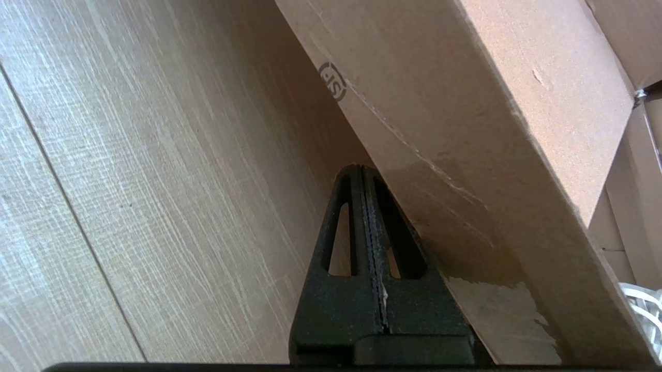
Query: So how far away from us is point (319, 109) in this picture?
Result: 23.5 centimetres
